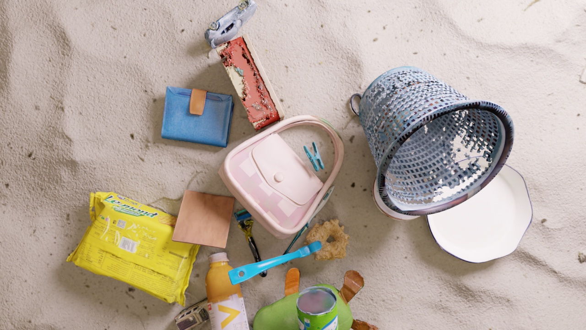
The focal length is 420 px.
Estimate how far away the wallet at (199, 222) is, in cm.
80.2
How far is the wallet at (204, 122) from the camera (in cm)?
82.4
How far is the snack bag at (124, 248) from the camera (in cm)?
81.5
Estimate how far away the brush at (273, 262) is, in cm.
77.4
